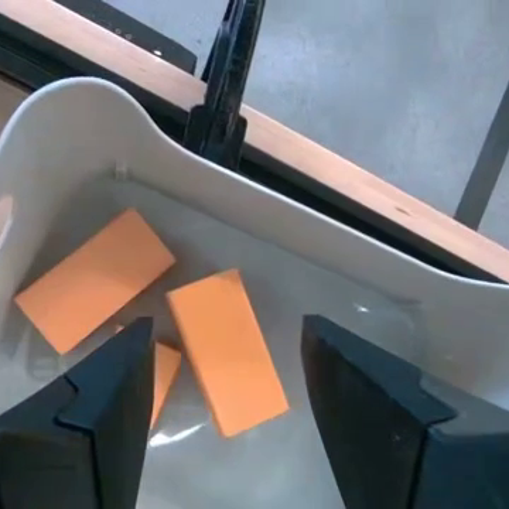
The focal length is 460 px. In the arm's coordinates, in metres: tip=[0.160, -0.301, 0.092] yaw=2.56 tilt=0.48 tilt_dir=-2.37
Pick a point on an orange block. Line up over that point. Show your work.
Orange block: at (226, 348)
Going straight down, the gripper lands at: (193, 323)
Error right in the image ~ 0.012 m
Error up in the image ~ -0.010 m
Image right, in the arm's axes = (cos(yaw), sin(yaw)) = (cos(2.56), sin(2.56)) = (-0.836, 0.549)
Image up, in the arm's axes = (-sin(yaw), cos(yaw)) = (-0.549, -0.836)
Move = error right * image right + error up * image up = 0.012 * (-0.836, 0.549) + (-0.010) * (-0.549, -0.836) = (-0.005, 0.015) m
Target = tip + move = (0.160, -0.301) + (-0.005, 0.015) = (0.155, -0.286) m
Distance to move = sqrt((-0.005)**2 + 0.015**2) = 0.016 m
Lined up to begin with (within 0.02 m)? 0.016 < 0.02, so yes
